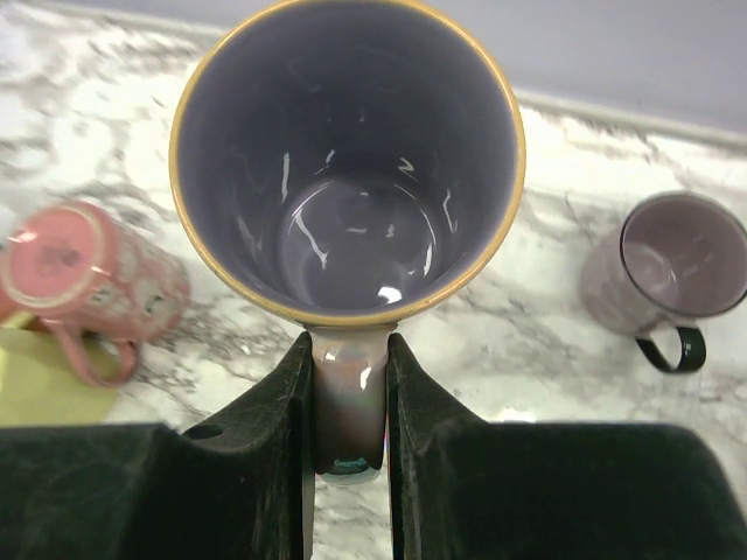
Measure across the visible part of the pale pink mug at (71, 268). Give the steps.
True span ≈ 13.0 cm
Edges: (20, 225), (152, 338)
Apparent span = sqrt((152 - 20)^2 + (338 - 225)^2) = 174 px
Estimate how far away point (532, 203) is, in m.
0.419
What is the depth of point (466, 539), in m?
0.030
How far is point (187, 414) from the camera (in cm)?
39.1
